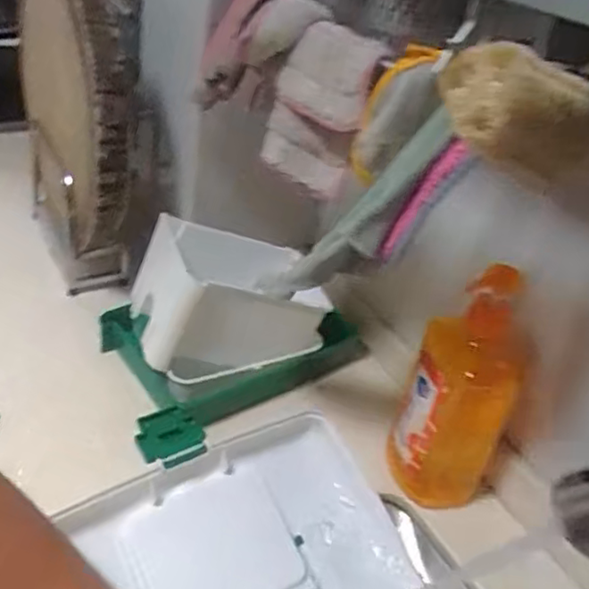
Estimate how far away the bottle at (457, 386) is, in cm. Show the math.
Edges: (509, 265), (418, 505)
Actual span ≈ 23.4 cm
Apparent span = √((509 - 418)² + (505 - 265)²) = 257 px
Focal length ≈ 630 px
Distance = focal length · actual span / apparent span = 630 · 23.4 / 257 = 57.4 cm
